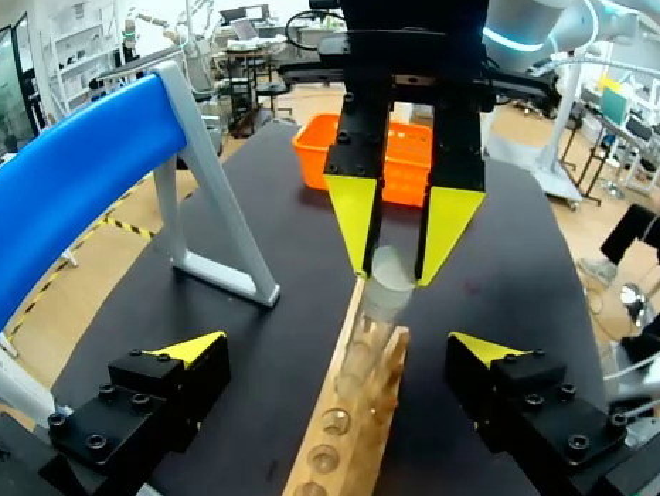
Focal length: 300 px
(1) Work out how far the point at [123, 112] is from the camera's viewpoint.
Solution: 0.157 m
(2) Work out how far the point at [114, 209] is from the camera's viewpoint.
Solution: 1.705 m
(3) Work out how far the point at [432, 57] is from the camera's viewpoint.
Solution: 0.128 m
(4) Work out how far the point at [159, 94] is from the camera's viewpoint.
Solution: 0.180 m
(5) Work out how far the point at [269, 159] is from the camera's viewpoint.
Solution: 0.584 m
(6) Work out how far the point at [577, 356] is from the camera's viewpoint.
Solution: 0.282 m
